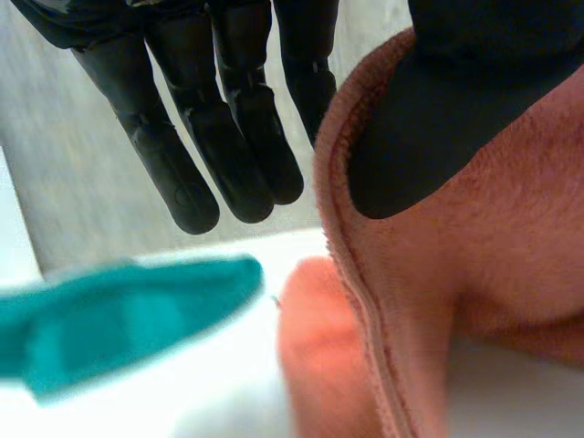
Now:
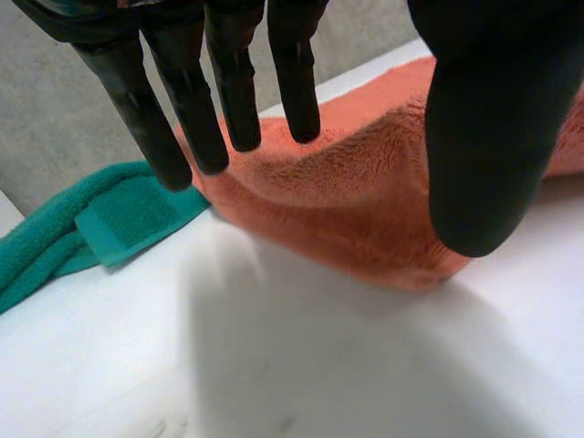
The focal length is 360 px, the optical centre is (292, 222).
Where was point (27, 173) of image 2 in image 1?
[59, 230]
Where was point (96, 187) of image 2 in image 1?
[70, 294]
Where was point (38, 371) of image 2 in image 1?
out of view
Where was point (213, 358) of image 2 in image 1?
out of view
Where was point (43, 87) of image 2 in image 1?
[103, 162]
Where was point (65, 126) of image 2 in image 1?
[108, 199]
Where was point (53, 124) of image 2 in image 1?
[98, 195]
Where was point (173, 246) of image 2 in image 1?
[101, 397]
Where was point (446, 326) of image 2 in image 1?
out of view
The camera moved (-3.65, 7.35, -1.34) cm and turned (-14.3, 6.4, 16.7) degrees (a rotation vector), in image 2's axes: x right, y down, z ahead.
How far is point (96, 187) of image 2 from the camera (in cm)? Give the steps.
Same point in image 1: (70, 294)
Lens distortion: small
With the camera's turn undone = (70, 294) rotated by (14.3, -6.4, -16.7) degrees = (40, 275)
Shift in y = 275 − 187 = 88 px
Pixels from centre = 275 − 222 = 53 px
Depth = (focal length × move down − pixels from centre × move ahead) ÷ shift = (360 × 7.35 − 53 × (-1.34)) ÷ 88 = (2646 − (-71.02)) ÷ 88 = 2717.02 ÷ 88 = 30.9 cm
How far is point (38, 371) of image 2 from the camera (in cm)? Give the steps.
Same point in image 1: out of view, so can't triangulate
Depth ≈ 18.8 cm
